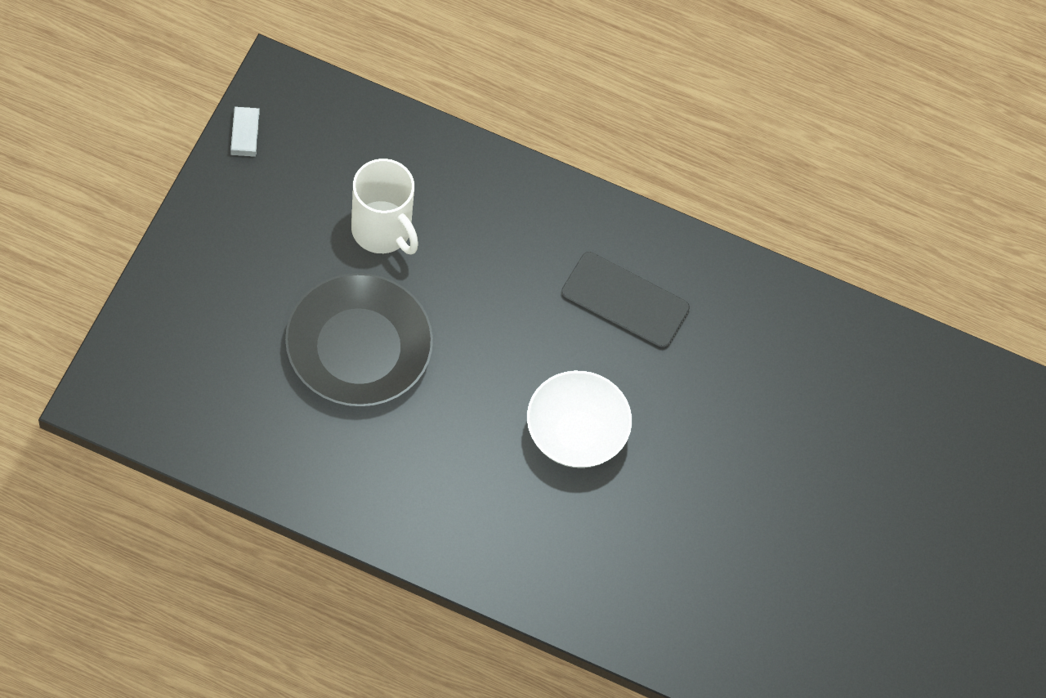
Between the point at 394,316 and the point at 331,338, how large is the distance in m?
0.087

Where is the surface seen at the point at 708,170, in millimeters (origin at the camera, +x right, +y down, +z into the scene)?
(298, -288, 4803)

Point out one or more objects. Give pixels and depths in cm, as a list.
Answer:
- bowl (578, 418): 380.8 cm
- plate (359, 339): 383.3 cm

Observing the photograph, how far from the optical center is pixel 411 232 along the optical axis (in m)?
3.805

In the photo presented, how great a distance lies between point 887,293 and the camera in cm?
473.2

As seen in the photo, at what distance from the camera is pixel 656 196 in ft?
15.670

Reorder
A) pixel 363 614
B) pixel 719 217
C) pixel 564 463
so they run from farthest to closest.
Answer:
pixel 719 217, pixel 363 614, pixel 564 463

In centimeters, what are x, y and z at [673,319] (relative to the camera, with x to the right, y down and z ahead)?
(19.6, -3.9, 387.3)

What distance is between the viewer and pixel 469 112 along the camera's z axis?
15.804ft

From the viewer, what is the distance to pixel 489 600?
12.133 feet

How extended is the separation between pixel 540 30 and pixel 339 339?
120.7 cm

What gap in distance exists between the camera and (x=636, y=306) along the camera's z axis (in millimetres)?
3877

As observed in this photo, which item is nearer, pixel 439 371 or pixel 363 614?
pixel 439 371

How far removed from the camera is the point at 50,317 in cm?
460.8

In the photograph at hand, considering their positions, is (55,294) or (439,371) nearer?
(439,371)

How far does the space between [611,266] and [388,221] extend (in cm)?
30.5

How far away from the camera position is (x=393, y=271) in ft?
12.737

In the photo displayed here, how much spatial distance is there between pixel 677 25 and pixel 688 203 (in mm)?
332
